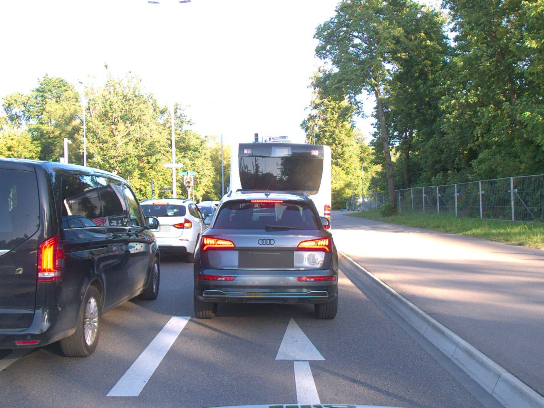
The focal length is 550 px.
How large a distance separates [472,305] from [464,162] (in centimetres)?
2841

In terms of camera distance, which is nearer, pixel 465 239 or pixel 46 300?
pixel 46 300

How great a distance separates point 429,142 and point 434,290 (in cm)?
2881

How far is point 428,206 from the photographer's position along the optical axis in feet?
131

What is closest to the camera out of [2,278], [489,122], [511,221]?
[2,278]

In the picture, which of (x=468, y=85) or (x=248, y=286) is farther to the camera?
(x=468, y=85)

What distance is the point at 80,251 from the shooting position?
520cm

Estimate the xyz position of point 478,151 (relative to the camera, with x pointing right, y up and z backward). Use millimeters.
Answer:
(12755, 3120, -33622)

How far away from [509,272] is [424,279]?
171 centimetres

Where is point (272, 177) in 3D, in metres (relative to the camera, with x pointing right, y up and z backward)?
(0.02, 0.61, -13.29)

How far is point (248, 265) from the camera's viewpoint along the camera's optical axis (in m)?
6.55

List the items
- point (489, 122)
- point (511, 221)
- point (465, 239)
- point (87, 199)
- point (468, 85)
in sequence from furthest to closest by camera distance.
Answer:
point (468, 85) > point (489, 122) > point (511, 221) > point (465, 239) > point (87, 199)

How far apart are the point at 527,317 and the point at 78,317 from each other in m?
4.86

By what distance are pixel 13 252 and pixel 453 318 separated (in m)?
4.79

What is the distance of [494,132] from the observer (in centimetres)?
2801

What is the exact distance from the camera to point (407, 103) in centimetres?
4368

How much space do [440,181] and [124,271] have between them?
3245 cm

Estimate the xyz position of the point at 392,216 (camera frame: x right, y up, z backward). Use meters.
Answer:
(7.51, -0.75, -33.94)

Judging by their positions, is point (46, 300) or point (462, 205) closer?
point (46, 300)

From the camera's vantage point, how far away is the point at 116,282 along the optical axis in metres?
6.26

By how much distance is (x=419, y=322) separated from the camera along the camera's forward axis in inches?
269

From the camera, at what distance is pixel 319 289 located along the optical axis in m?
6.49

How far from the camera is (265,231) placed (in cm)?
661
